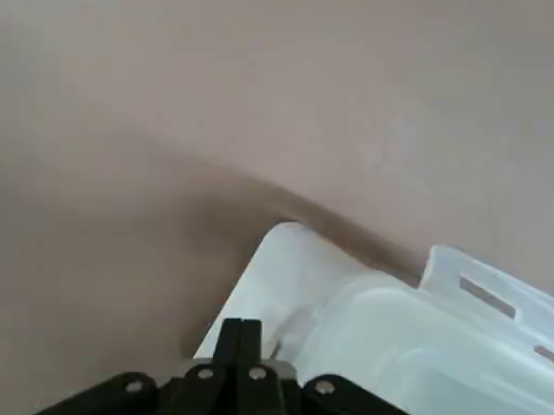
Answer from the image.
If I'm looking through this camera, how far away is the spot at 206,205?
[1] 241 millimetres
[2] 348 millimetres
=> [1]
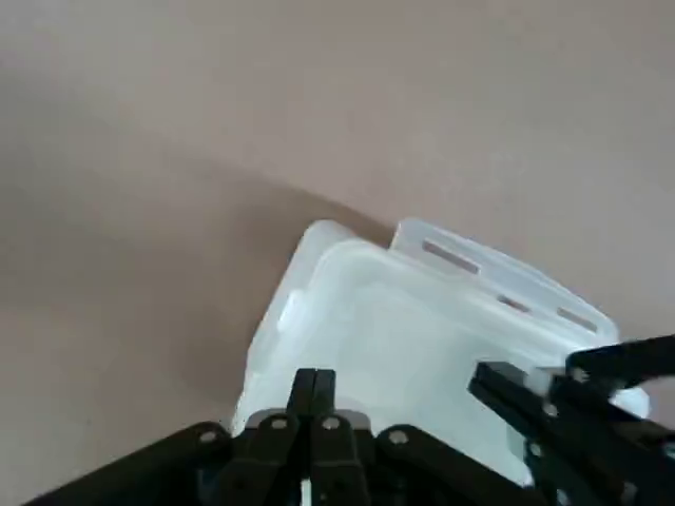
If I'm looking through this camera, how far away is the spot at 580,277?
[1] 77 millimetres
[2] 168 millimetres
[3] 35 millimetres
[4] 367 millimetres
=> [4]
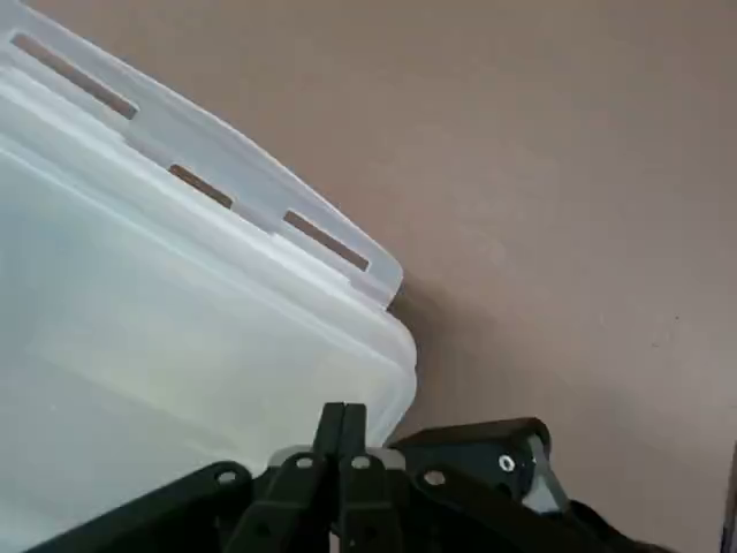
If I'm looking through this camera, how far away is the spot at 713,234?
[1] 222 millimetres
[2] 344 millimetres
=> [2]
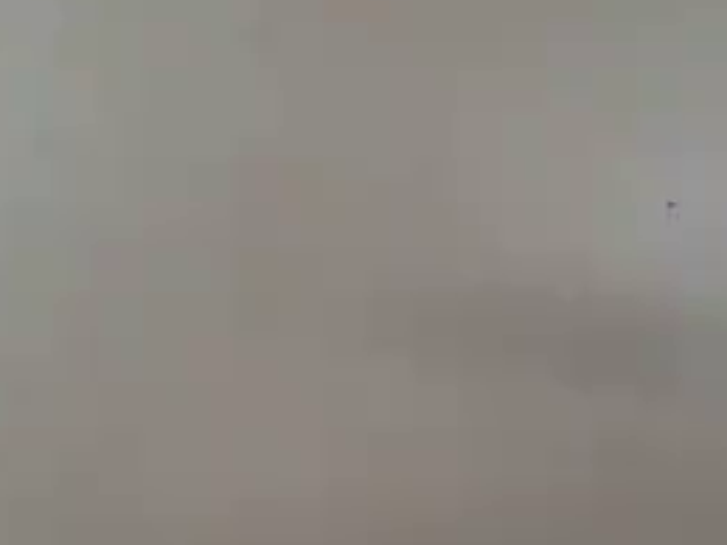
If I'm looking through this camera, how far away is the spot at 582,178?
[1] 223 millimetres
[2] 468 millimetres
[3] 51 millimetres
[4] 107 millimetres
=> [2]
